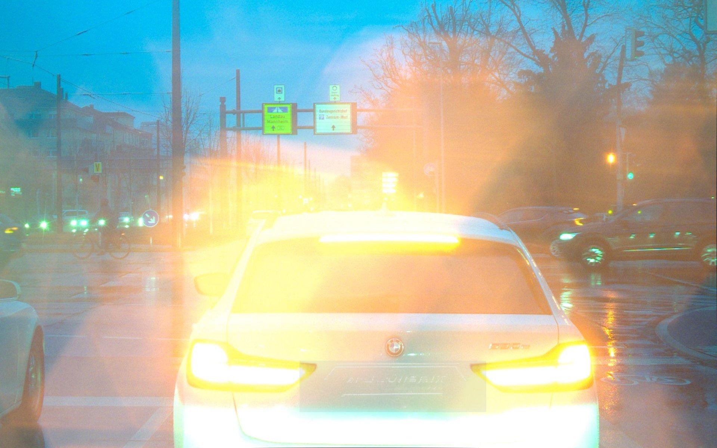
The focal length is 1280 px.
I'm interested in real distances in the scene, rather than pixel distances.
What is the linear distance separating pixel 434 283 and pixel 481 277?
182 mm

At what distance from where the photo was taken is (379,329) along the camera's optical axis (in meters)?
4.89

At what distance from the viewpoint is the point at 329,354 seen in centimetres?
486

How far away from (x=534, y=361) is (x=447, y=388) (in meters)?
0.35

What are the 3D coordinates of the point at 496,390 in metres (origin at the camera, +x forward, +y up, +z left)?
(4.89, -0.65, -0.54)

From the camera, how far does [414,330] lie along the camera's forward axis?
4.89 metres

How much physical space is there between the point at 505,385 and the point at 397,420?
1.42ft

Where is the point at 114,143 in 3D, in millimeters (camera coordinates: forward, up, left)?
(48732, 2888, 9215)

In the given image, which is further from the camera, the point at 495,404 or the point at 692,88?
the point at 692,88

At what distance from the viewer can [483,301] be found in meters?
4.86

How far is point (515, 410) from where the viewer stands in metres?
4.89

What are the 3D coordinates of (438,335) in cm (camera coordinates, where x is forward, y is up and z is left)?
(490, -44, -32)

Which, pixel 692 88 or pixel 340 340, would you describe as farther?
pixel 692 88

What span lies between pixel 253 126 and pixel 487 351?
213 feet

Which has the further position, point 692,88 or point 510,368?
point 692,88

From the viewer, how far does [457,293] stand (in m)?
4.90

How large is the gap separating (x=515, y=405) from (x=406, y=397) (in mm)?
418

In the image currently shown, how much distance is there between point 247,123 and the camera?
227 ft

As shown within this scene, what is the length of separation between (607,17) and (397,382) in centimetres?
1257

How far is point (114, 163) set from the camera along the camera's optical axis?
159ft

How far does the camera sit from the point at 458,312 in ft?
16.1
